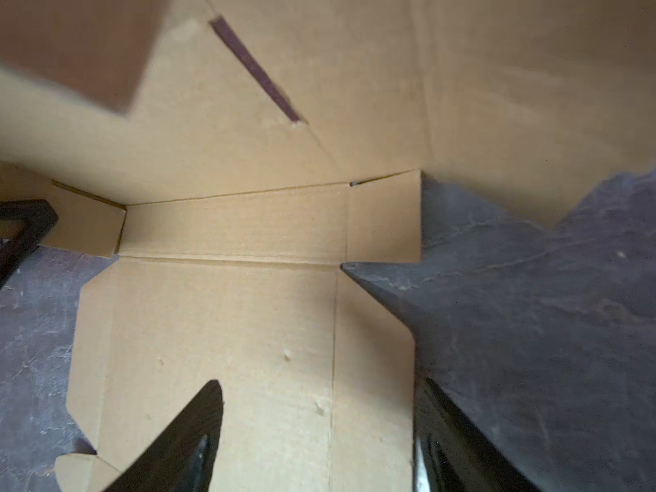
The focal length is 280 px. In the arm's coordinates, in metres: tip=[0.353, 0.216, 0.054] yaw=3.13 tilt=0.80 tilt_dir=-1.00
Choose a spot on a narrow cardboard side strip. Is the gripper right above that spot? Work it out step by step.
Narrow cardboard side strip: pixel (373, 340)
Going straight down, the gripper lands at: (353, 369)
Gap right in the image: about 0.010 m
Gap up in the image: about 0.012 m
Image right, in the arm's axes = (cos(yaw), sin(yaw)) = (cos(3.13), sin(3.13)) = (-1.000, 0.012)
Image up, in the arm's axes = (-sin(yaw), cos(yaw)) = (-0.012, -1.000)
Move = gap right * image right + gap up * image up = 0.010 * (-1.000, 0.012) + 0.012 * (-0.012, -1.000) = (-0.010, -0.012) m
New position = tip + move = (0.353, 0.216) + (-0.010, -0.012) = (0.343, 0.204) m
Length of the move = sqrt((-0.010)^2 + (-0.012)^2) = 0.016 m
Lined up (within 0.02 m)? 0.016 < 0.02, so yes
